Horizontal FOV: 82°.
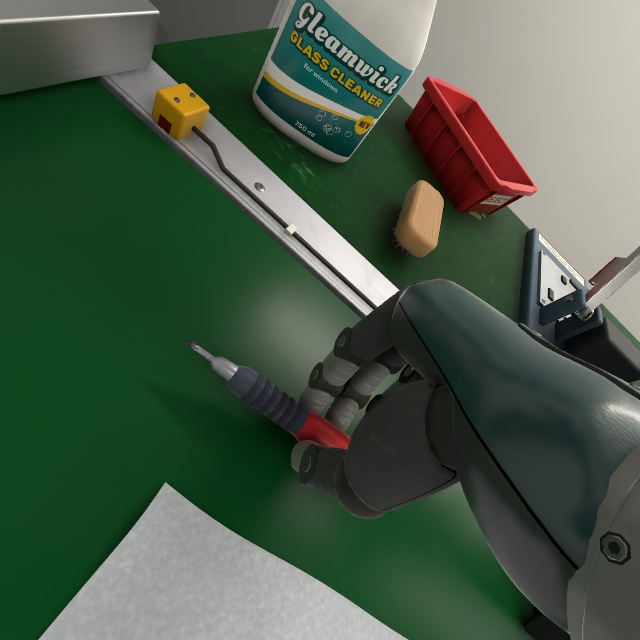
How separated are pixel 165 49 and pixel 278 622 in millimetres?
392

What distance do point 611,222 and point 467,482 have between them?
250.3 centimetres

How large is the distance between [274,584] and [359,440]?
106 mm

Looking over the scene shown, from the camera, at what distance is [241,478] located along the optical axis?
0.590 ft

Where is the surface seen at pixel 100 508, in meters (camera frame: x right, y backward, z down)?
(-0.088, -0.146, 0.075)

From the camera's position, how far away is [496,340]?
0.308 feet

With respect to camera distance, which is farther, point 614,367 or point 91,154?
point 614,367

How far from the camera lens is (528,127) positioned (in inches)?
73.75

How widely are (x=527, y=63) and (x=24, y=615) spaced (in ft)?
7.655

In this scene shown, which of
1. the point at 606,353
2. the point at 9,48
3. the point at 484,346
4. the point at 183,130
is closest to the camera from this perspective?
the point at 484,346

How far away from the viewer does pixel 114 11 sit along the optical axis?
223mm

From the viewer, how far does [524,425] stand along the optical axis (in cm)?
7.2

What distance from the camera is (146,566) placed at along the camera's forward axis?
145mm

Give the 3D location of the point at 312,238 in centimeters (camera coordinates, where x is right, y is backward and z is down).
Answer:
(-0.6, -28.7, -6.4)

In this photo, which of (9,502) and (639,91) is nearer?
(9,502)

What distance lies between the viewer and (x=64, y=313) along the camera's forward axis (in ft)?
0.562

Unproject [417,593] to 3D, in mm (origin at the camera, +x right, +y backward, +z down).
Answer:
(54, -201, 150)

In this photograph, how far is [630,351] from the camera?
0.374m

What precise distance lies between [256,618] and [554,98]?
90.95 inches

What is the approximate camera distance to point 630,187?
1.847 meters

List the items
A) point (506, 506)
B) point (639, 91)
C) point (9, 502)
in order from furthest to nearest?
point (639, 91) > point (9, 502) > point (506, 506)

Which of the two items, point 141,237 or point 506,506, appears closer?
point 506,506
